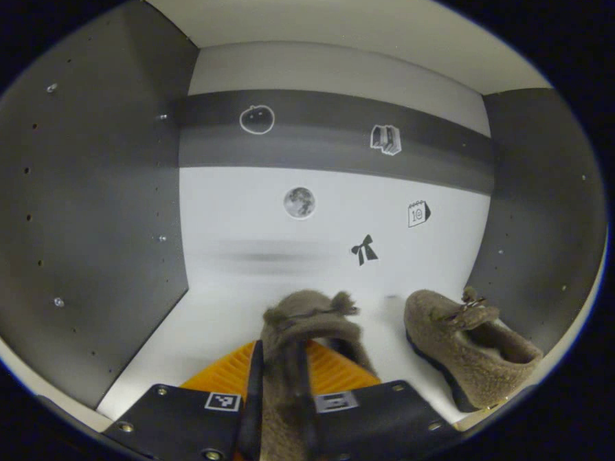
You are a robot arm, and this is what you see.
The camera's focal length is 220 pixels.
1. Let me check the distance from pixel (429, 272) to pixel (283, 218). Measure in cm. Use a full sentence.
From pixel (429, 272) to pixel (283, 218) it is 28.0 cm.
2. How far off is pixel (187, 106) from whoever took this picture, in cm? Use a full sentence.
From the viewpoint of this photo, pixel (187, 106) is 22.7 cm away.
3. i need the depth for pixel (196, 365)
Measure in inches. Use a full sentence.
Pixel (196, 365) is at a depth of 6.9 in.
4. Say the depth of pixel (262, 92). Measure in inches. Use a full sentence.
Along the camera's viewing axis, pixel (262, 92) is 9.4 in out.
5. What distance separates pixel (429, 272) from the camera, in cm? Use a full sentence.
From the lens, pixel (429, 272) is about 34.9 cm away.
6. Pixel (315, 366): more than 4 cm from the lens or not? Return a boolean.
True
